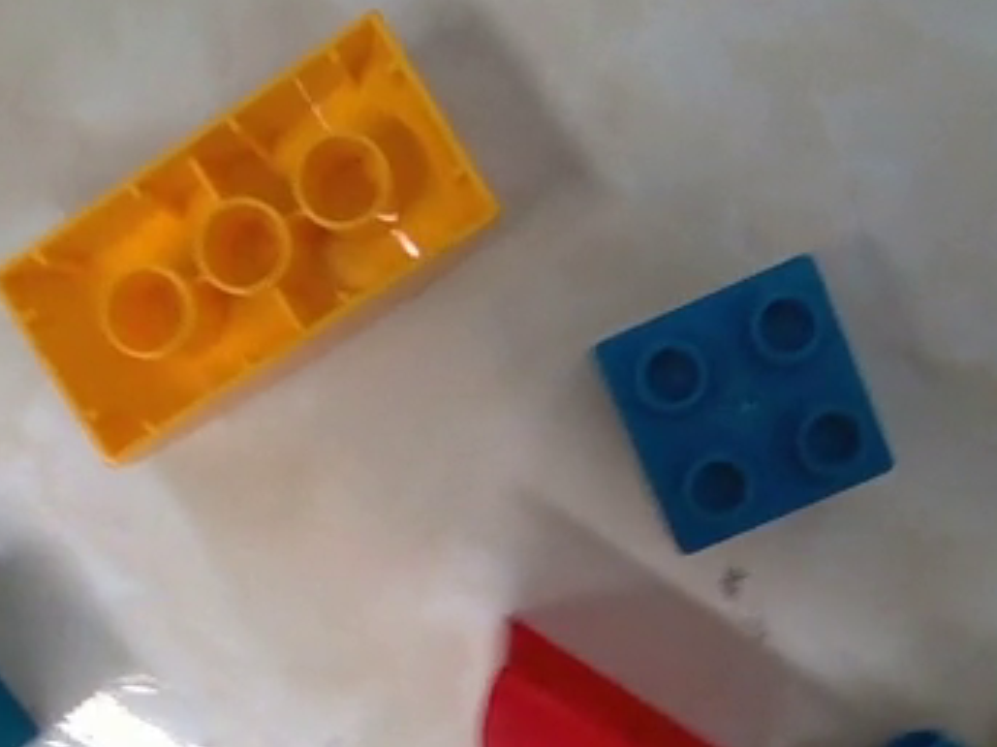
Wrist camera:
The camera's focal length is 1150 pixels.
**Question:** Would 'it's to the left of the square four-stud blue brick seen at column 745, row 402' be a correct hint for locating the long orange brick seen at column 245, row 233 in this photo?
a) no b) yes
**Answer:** b

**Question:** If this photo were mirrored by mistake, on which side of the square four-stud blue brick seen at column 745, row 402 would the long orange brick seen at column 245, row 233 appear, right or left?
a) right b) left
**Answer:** a

